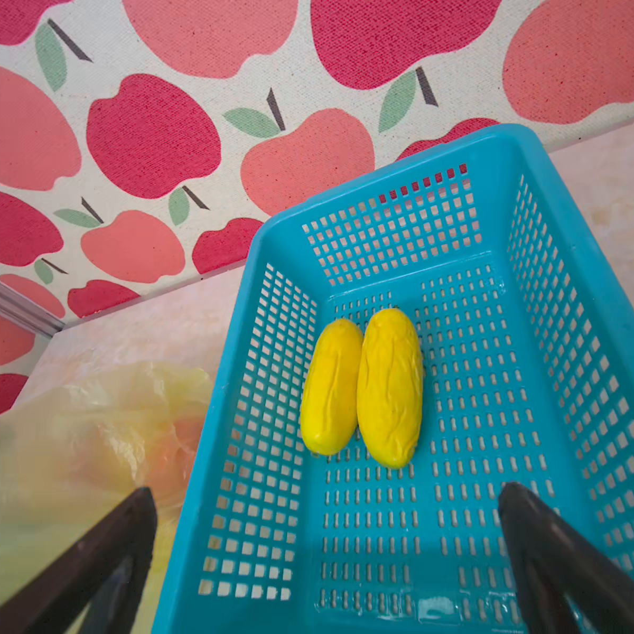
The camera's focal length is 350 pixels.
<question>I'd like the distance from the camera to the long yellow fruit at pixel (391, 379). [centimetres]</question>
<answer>Roughly 27.9 cm from the viewpoint.</answer>
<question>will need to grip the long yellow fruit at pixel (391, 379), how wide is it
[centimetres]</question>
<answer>It measures about 5.1 cm.</answer>
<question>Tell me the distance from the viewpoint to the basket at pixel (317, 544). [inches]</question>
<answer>The depth is 11.0 in.</answer>
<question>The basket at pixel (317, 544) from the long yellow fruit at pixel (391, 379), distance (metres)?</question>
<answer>Roughly 0.134 m in a straight line.</answer>
